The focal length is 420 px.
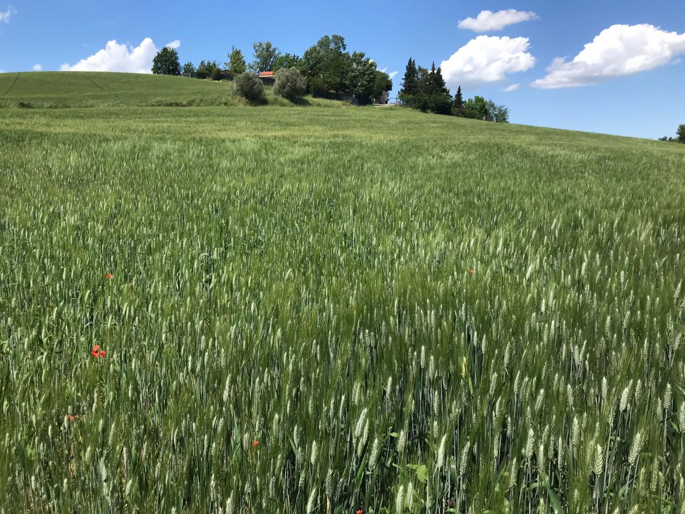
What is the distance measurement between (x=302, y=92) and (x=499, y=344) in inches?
2823

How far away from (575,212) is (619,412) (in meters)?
4.59

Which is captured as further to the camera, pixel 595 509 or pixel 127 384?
pixel 127 384

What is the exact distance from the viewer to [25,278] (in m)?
2.85

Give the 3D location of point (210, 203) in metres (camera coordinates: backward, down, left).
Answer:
(-5.33, -0.68, 1.67)

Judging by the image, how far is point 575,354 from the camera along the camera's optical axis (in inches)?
65.0

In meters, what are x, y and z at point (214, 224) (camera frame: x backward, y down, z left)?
(-4.34, -0.33, 1.32)

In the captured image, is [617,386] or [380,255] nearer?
[617,386]

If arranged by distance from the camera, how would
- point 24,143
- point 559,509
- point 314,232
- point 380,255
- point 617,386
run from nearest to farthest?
point 559,509
point 617,386
point 380,255
point 314,232
point 24,143

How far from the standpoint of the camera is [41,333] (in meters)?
2.22

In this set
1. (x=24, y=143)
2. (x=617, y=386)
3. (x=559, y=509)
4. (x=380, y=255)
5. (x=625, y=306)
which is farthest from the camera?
(x=24, y=143)

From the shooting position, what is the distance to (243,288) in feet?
8.69

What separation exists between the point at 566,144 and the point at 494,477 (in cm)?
2586

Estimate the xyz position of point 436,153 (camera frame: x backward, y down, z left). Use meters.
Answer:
(-12.48, -3.07, -2.81)

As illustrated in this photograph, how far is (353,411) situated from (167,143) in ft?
39.8

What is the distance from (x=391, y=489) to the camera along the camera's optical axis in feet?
3.97

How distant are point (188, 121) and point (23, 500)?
2907 cm

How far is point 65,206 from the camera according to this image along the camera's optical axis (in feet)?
15.8

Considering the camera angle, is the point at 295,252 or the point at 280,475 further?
the point at 295,252

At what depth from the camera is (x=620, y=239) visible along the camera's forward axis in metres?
4.03

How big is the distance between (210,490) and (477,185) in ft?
22.8

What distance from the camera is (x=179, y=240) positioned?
3826 millimetres

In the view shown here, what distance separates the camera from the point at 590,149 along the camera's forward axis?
19.0m
